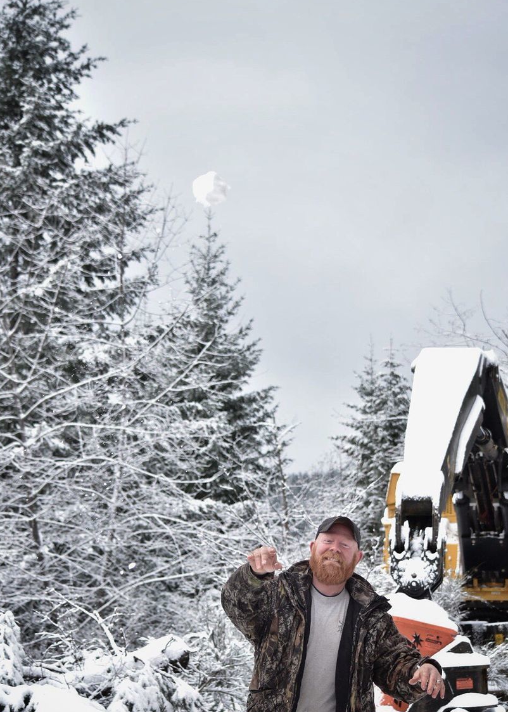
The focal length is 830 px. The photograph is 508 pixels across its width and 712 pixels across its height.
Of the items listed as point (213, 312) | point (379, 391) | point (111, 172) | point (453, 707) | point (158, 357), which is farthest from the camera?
point (379, 391)

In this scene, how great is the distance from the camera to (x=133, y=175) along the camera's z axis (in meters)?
14.5

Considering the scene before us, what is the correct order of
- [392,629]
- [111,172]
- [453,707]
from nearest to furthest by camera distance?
[392,629], [453,707], [111,172]

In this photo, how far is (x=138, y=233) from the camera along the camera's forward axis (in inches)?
523

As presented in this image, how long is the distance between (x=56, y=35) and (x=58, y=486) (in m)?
9.91

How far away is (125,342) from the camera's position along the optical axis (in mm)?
12559

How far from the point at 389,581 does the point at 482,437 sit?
171 inches

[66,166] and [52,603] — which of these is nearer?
[52,603]

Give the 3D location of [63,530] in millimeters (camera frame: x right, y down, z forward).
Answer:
(-2585, 2358, 11199)

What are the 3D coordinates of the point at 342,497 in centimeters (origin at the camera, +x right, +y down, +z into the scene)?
(227, 361, 2105)

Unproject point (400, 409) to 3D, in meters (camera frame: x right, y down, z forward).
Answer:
(5.52, 2.04, 31.21)

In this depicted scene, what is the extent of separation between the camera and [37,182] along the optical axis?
14.2m

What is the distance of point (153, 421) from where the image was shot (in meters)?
12.2

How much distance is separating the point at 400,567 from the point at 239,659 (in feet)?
9.82

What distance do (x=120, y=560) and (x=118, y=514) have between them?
0.69 metres

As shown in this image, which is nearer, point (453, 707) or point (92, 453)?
point (453, 707)

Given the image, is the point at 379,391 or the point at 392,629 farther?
the point at 379,391

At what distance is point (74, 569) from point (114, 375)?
2.77m

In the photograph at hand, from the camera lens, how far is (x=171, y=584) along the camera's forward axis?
46.3 feet

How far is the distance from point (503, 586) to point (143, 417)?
5459 millimetres

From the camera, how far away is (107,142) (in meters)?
16.3

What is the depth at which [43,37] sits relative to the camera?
16.3m

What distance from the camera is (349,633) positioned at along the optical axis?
119 inches
